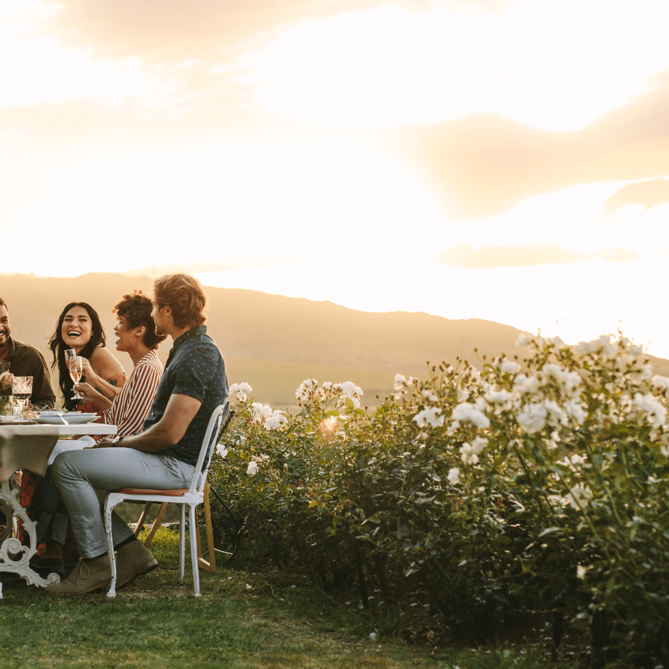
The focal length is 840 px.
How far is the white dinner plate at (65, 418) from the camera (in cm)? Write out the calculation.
Edge pixels: (34, 418), (97, 417)
True size ~ 30.6 cm
Size in pixels = sqrt((97 - 34)**2 + (418 - 417)**2) = 63 px
Depth = focal length * true size / size in pixels = 840 * 30.6 / 63 = 408.0 cm
